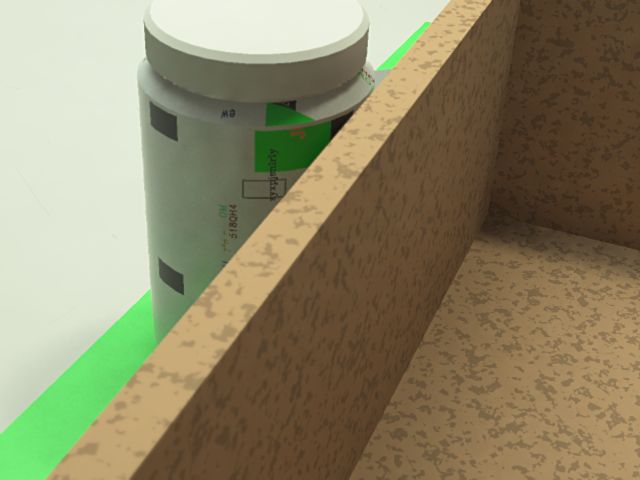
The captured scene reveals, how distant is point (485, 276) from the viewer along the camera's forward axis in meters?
0.428

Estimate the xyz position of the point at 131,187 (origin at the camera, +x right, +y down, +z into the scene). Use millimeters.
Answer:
(-85, -24, 483)

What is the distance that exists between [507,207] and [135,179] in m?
0.169

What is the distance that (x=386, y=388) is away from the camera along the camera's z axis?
355 mm

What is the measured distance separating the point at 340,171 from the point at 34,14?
435mm

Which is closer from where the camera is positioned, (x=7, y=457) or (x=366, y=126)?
(x=366, y=126)

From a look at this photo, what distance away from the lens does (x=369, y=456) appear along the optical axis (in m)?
0.344

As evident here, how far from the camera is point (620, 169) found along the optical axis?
17.03 inches

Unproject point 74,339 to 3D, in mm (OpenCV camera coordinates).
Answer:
(-91, 37, 394)

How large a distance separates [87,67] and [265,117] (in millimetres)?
309

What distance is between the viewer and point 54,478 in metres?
0.176

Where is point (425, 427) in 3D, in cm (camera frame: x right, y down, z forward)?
(3.5, 6.3, 35.6)

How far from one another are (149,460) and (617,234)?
309 millimetres

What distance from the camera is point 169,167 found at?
0.320 m

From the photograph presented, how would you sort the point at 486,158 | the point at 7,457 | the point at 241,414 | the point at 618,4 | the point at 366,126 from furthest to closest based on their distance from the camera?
the point at 486,158 → the point at 618,4 → the point at 7,457 → the point at 366,126 → the point at 241,414

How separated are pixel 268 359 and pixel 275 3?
0.136 meters

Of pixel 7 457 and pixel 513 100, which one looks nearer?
pixel 7 457

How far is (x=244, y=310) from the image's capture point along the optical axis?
21.5cm

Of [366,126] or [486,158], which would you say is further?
[486,158]

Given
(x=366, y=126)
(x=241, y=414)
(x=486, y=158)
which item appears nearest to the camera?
(x=241, y=414)

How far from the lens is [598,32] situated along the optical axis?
407mm

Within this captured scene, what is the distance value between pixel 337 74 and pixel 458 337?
0.131 meters

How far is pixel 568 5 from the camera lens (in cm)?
40.6
